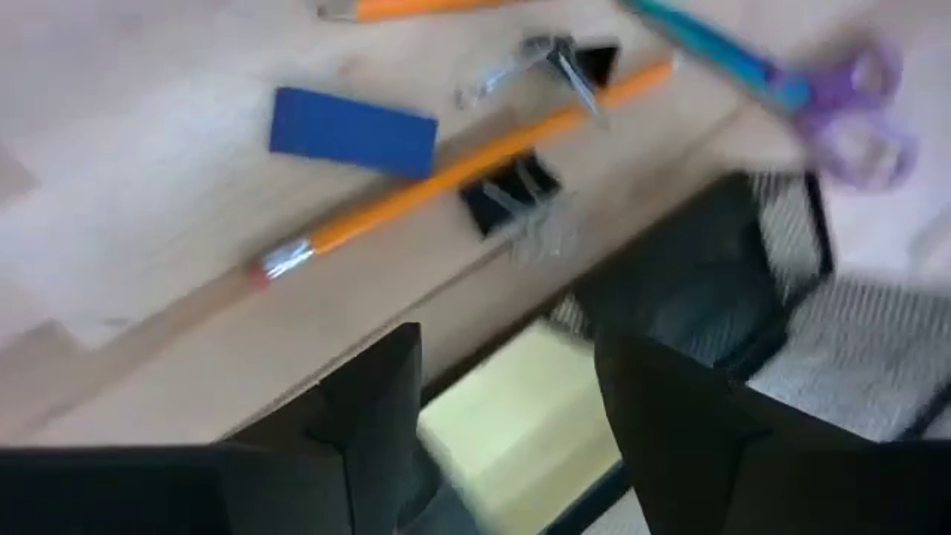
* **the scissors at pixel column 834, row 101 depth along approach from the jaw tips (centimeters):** 16
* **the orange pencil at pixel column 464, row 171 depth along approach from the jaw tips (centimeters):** 7
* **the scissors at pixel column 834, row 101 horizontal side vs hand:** right
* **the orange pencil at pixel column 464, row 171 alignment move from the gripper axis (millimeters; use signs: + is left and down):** 14, -28
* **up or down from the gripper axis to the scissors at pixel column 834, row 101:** up
